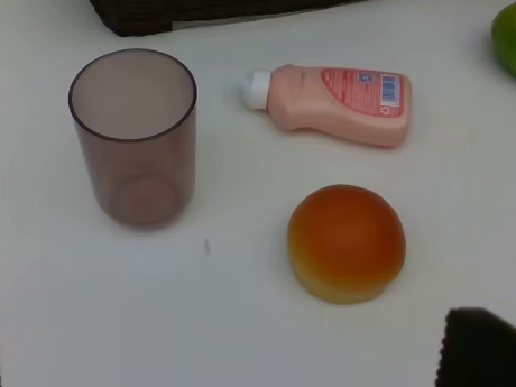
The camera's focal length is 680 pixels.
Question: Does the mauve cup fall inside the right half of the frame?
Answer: no

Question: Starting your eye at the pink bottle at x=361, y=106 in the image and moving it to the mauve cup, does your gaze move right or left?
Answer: left

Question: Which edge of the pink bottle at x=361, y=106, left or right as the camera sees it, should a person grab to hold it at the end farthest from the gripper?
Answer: right

